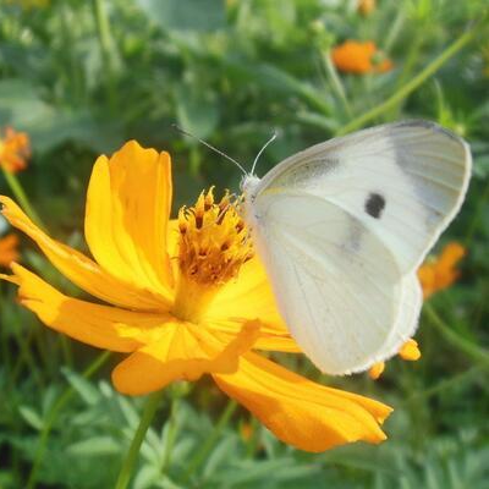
<question>Next: overall length of the small orange flower at (185, 302). Use inches. Round it. Return JSON.</question>
<answer>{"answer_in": 2}</answer>
<question>How far is it from the white butterfly at (356, 236) over to the small orange flower at (185, 302)? Use inches. Round it. Return JSON.</question>
<answer>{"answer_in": 1}</answer>
